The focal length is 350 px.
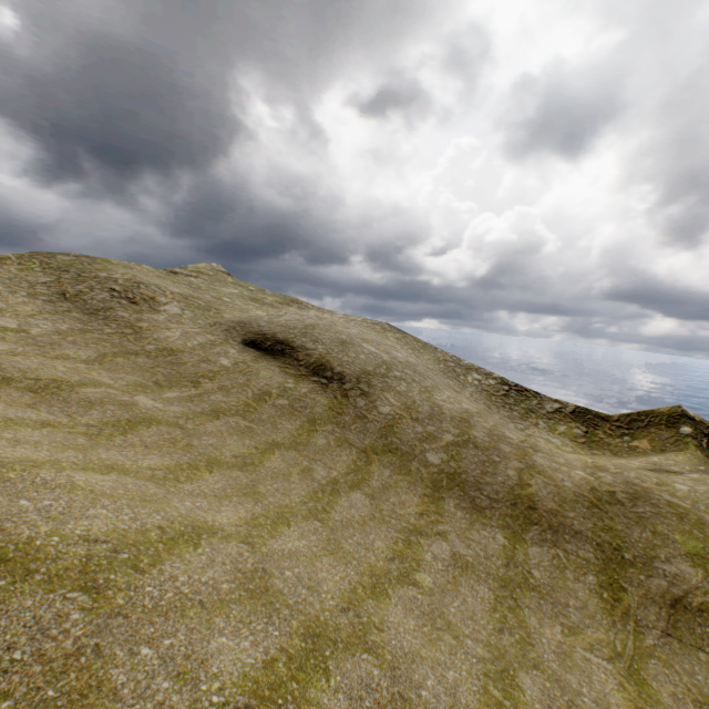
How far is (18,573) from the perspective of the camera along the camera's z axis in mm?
4465

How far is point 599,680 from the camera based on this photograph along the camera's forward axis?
8.48m

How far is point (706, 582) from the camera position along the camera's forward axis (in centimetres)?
1179

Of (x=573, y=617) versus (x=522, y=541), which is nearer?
(x=573, y=617)

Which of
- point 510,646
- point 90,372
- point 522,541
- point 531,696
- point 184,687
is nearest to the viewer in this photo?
point 184,687

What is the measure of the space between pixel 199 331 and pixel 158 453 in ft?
45.9

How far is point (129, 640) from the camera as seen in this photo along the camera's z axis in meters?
4.45

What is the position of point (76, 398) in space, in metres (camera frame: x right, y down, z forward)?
(-9.33, 1.47, 11.91)

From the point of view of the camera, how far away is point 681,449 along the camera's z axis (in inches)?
1167

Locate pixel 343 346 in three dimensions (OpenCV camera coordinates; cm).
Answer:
(-71, -56, 2392)

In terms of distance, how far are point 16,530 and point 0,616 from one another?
1279 mm

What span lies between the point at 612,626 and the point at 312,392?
14.3 meters

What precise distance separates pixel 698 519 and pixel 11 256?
1729 inches

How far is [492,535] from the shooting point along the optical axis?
12.7 m

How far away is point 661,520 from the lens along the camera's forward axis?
1405 centimetres

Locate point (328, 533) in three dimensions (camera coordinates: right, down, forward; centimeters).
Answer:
(-74, 508, 1007)

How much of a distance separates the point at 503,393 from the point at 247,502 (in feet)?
108

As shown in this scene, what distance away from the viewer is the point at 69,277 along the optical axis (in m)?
25.2

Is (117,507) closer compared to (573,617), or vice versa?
(117,507)

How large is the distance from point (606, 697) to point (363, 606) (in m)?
6.01

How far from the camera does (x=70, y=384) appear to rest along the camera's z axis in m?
12.4

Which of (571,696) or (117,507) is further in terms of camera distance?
(571,696)

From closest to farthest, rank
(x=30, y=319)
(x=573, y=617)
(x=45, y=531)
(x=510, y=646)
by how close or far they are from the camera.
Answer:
(x=45, y=531)
(x=510, y=646)
(x=573, y=617)
(x=30, y=319)
